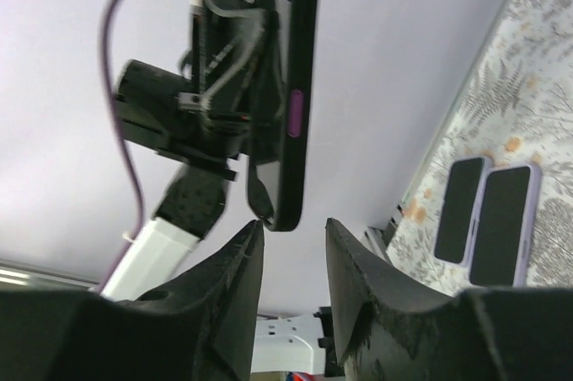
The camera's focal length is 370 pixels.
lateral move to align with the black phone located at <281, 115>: 6 mm to the left
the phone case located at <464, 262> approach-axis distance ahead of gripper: 137 mm
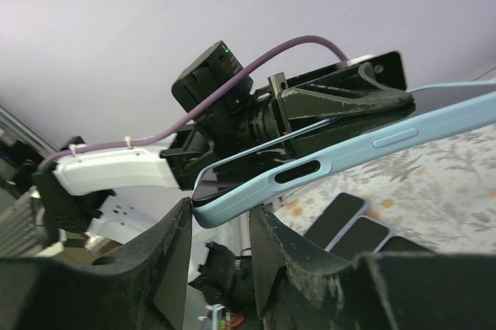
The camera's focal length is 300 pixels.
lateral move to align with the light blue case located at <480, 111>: 101 mm to the right
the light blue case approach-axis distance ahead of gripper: 9 mm
